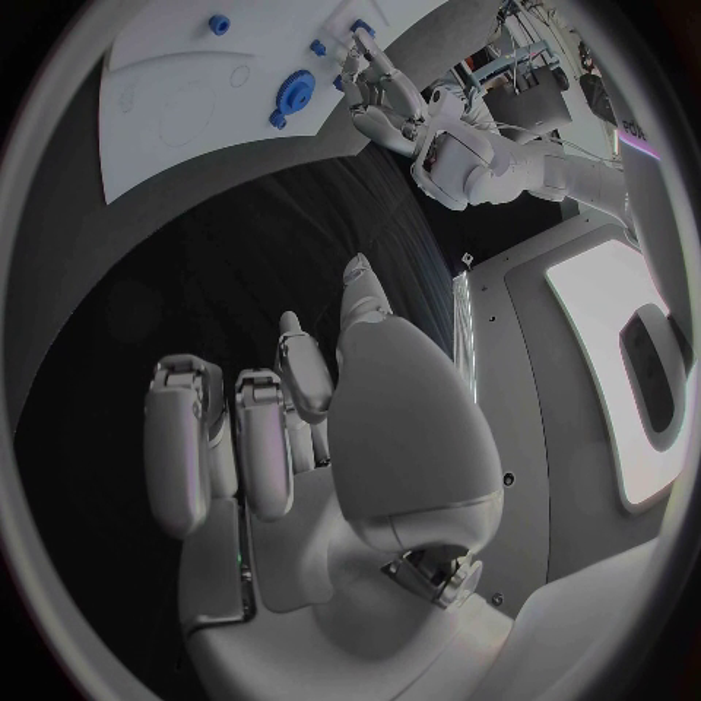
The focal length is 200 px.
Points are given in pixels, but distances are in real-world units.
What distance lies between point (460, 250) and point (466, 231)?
0.286m

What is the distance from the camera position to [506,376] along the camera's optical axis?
1.419 m

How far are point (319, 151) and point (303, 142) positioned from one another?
0.364 ft

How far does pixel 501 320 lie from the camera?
1806mm

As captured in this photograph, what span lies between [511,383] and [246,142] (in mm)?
2004

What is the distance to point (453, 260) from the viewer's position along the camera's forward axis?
2.962 meters

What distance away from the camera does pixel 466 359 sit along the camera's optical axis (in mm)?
1905

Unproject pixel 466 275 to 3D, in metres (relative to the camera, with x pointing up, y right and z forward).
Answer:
(1.028, 2.092, 2.914)

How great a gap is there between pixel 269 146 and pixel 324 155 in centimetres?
27.0

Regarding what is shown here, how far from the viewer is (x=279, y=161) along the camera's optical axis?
32.6 centimetres

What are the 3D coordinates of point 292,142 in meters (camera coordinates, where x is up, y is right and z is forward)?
(0.330, -0.102, 0.301)

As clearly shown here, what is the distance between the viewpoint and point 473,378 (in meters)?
1.689

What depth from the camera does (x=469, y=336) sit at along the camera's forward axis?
207.6 centimetres

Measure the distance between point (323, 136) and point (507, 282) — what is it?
2.816 m

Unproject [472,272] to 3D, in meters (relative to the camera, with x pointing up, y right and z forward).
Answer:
(1.054, 2.163, 2.831)

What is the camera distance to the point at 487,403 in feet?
4.669

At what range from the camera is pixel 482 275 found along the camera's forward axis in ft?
8.466
